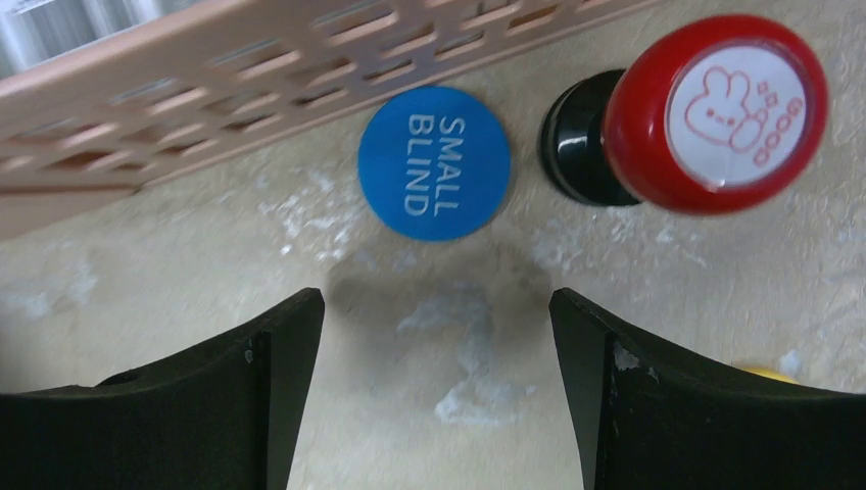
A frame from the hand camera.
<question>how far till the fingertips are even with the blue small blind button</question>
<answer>1.3 in.</answer>
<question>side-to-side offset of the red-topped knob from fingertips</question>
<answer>1.8 in right.</answer>
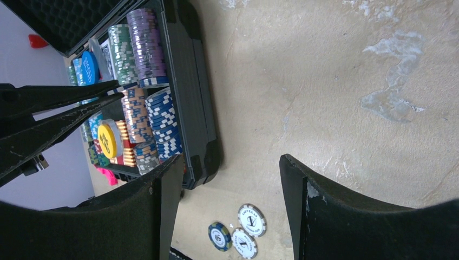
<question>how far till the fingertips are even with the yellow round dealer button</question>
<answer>4.5 in.</answer>
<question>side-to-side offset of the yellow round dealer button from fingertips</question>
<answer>6.8 in left.</answer>
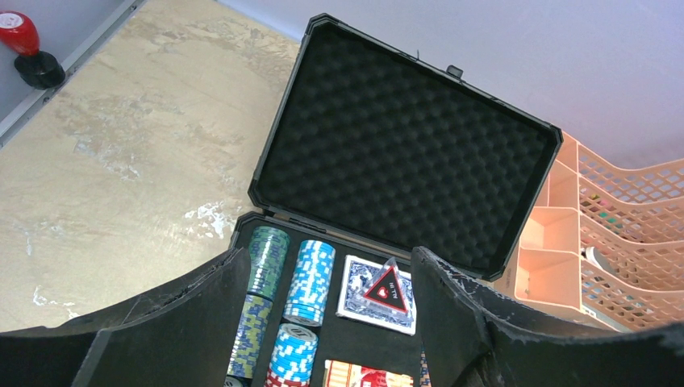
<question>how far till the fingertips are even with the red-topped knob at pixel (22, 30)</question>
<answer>11.3 in.</answer>
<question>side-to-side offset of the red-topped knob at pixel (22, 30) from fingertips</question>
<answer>12.9 in left.</answer>
